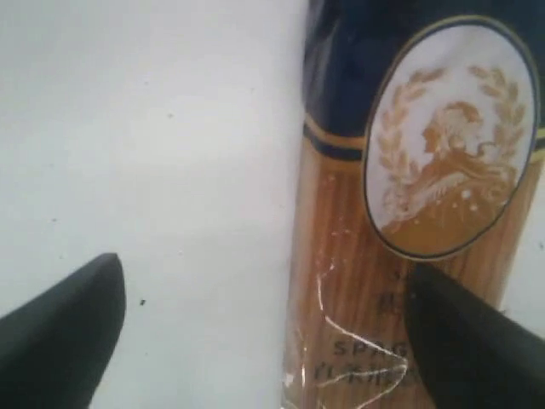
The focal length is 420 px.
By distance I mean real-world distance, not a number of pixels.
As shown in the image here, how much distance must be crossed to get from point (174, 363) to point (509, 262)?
14.4 cm

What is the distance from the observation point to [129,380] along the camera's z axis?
0.641 ft

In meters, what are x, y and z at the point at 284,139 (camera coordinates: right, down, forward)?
(0.002, -0.019, 0.149)

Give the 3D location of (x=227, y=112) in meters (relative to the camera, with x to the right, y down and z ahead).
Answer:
(-0.017, -0.027, 0.143)

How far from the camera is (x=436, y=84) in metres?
0.115

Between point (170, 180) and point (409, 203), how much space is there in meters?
0.083

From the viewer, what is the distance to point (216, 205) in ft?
0.522

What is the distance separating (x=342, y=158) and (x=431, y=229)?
40 mm

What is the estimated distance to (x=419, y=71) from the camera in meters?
0.112

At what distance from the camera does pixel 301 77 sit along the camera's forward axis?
140 millimetres

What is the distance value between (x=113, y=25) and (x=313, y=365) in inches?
5.51

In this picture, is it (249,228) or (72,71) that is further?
(249,228)

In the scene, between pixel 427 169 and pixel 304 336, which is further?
pixel 304 336

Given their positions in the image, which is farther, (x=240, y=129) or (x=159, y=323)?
(x=159, y=323)

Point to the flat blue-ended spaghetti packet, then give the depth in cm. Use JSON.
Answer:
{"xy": [410, 214], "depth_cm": 13.4}

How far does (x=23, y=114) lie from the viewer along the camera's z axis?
0.140 metres

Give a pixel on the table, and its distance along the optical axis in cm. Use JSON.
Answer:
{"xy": [152, 128], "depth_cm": 14.5}

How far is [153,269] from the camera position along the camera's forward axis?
0.171 m

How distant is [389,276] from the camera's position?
0.475ft
